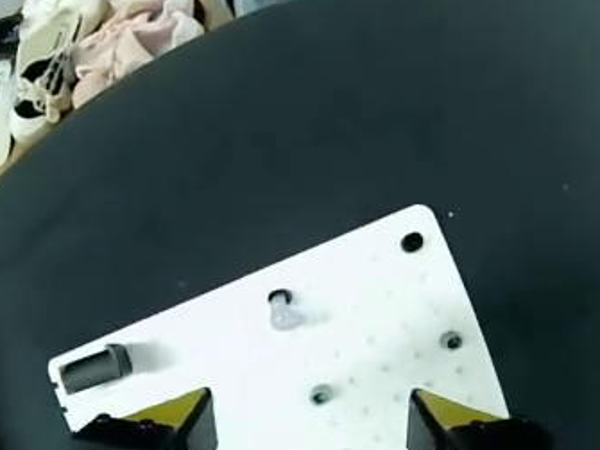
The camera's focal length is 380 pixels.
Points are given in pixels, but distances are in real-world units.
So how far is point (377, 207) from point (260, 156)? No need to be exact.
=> Just about 8 centimeters.
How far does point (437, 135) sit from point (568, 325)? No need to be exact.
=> Close to 15 centimeters.
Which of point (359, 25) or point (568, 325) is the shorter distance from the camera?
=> Going with point (568, 325).
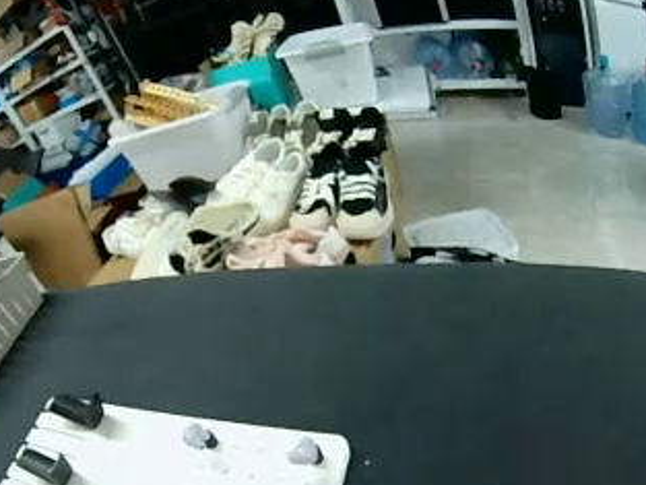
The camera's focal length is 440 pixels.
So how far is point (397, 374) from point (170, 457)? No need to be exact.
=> Just about 18 centimeters.
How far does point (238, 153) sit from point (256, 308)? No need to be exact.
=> Close to 94 centimeters.
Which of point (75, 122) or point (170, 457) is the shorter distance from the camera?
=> Going with point (170, 457).
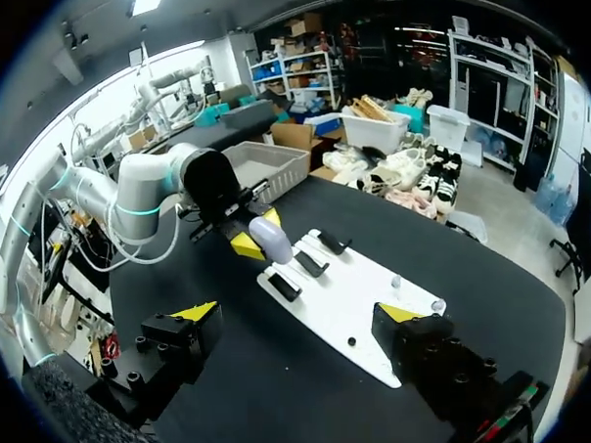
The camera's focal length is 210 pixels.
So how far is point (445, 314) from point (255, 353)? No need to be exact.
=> Just about 31 centimeters.
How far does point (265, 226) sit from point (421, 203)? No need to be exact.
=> Close to 72 centimeters.
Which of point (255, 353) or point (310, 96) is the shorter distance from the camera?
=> Going with point (255, 353).
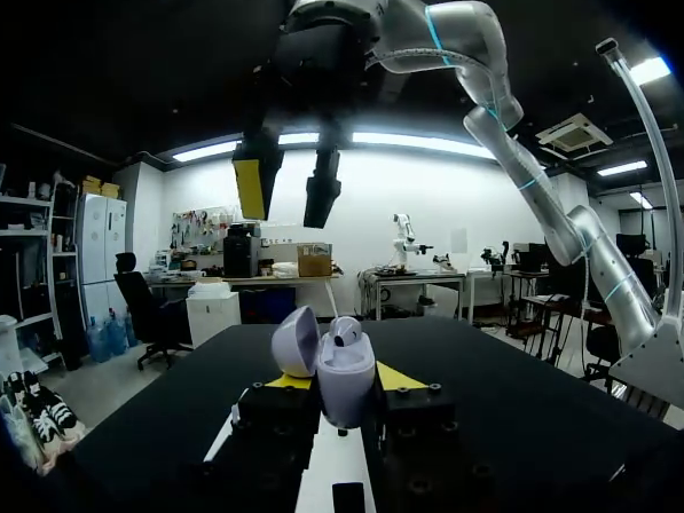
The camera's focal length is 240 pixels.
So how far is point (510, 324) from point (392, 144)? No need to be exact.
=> Just about 290 centimeters.
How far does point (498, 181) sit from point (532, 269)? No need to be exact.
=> Close to 178 centimeters.
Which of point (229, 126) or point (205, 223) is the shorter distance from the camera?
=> Going with point (229, 126).
